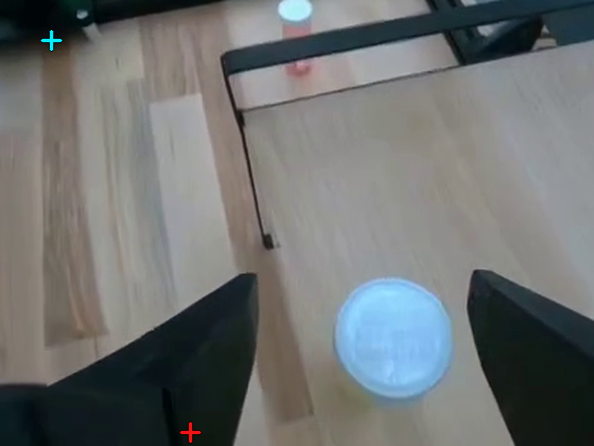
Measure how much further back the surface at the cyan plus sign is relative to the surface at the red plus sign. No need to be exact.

Approx. 36 cm

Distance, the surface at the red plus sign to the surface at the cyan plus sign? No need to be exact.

Approx. 46 cm

